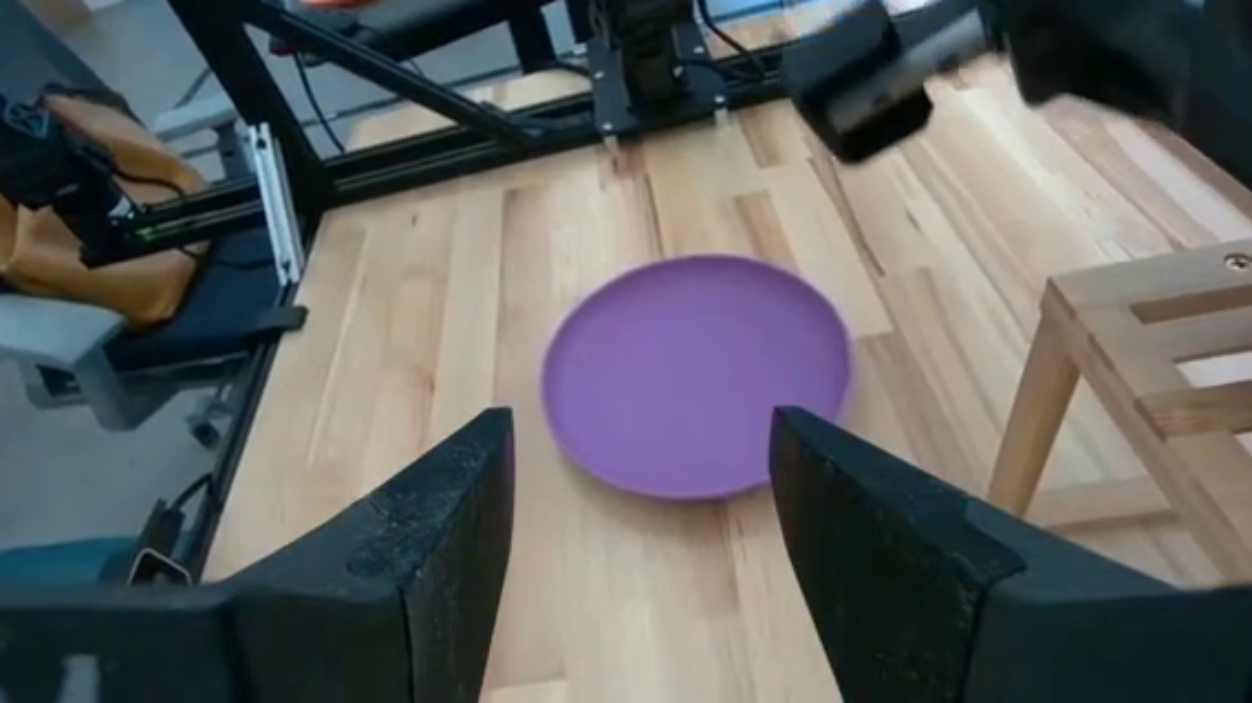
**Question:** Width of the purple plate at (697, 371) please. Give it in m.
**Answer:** 0.198 metres

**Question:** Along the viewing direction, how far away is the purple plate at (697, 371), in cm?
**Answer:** 47.6 centimetres

